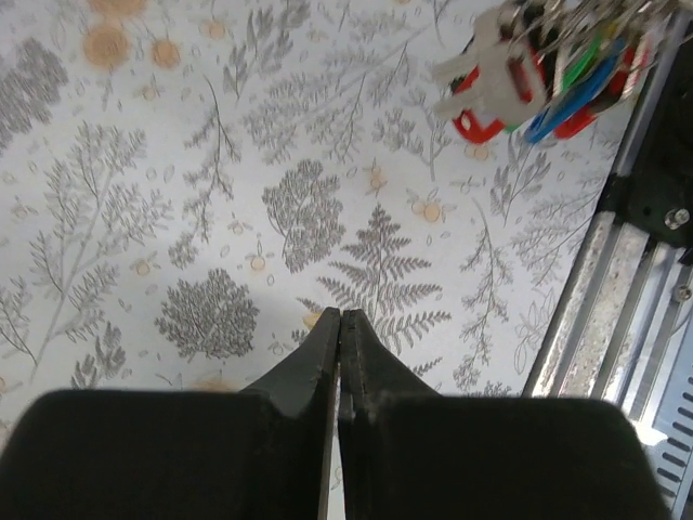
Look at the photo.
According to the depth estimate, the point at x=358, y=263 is 28.0 centimeters from the camera.
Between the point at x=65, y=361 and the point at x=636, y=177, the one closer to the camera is the point at x=65, y=361.
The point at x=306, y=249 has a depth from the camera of 27.8 centimeters.
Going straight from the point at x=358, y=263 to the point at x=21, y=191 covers 21.9 centimeters.
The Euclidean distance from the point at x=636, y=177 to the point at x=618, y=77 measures 20.6 centimeters.
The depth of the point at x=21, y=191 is 26.3 centimeters.
